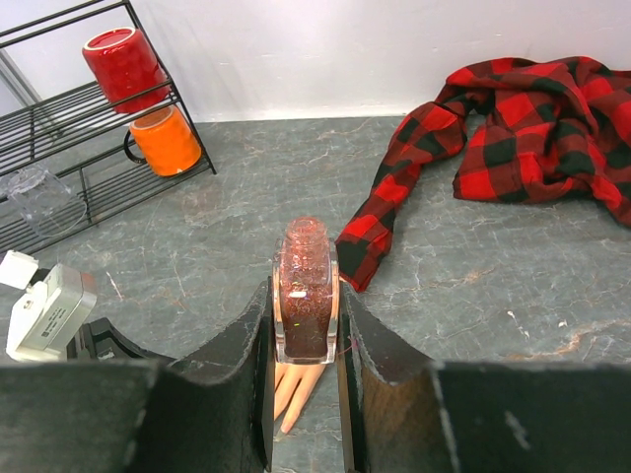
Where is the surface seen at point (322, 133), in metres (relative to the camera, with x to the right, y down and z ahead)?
(0.016, -0.180, 0.669)

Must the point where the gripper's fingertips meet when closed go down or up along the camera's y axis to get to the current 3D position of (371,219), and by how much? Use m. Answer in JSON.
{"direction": "up", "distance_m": 0.042}

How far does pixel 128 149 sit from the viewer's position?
652mm

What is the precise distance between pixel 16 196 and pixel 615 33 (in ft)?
2.888

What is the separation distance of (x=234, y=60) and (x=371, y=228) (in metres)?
0.448

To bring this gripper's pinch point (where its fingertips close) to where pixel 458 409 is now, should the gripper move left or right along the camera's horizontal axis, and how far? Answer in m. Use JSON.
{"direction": "right", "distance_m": 0.017}

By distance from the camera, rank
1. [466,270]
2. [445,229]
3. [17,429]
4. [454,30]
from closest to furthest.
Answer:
[17,429] < [466,270] < [445,229] < [454,30]

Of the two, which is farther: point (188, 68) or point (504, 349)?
point (188, 68)

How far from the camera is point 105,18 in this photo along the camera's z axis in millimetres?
677

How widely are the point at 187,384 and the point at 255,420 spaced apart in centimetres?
5.5

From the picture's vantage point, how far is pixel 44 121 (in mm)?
835

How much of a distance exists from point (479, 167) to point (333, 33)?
32.7cm

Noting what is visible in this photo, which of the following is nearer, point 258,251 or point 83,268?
point 258,251

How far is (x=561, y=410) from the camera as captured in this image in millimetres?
32

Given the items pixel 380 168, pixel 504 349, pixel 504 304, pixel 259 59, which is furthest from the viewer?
pixel 259 59

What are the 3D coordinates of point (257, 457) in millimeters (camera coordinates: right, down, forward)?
(-14, 54, 94)

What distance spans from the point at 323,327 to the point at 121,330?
0.432 m

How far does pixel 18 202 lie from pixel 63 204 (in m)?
0.057

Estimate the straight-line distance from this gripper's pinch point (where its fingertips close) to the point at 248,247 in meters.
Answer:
0.382

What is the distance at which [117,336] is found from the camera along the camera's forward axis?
0.283m

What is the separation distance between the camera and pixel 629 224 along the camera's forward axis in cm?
43.2

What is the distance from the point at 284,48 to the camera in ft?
2.148

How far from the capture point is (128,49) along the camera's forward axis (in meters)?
0.488

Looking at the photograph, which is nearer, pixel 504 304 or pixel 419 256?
pixel 504 304

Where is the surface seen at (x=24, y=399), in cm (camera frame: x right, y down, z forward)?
(-2.5, 1.4, 3.2)

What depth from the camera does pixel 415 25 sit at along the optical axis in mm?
586

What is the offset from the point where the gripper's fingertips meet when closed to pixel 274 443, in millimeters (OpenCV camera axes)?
(-34, 170, 205)
